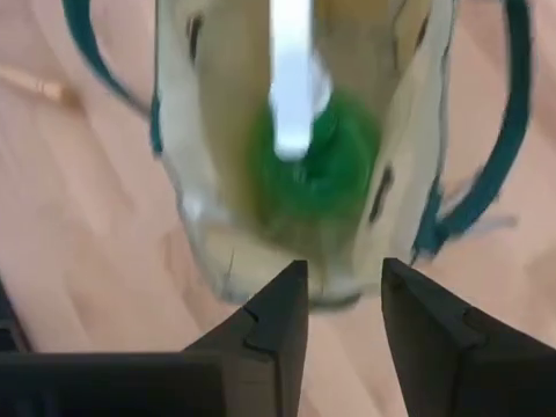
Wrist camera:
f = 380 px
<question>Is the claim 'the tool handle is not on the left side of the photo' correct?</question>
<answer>No</answer>
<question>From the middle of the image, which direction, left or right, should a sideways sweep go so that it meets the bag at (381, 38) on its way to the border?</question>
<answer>Right</answer>
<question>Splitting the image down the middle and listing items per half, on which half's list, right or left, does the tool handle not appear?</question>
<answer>Right</answer>
